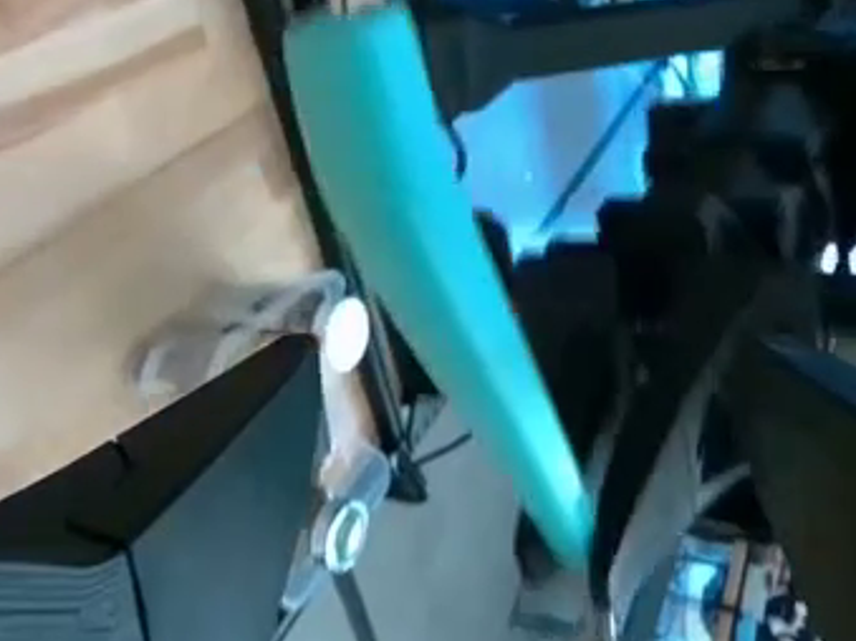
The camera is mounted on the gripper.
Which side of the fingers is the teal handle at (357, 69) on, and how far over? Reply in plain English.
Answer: The lateral offset of the teal handle at (357, 69) from the gripper fingertips is 24 mm to the left.
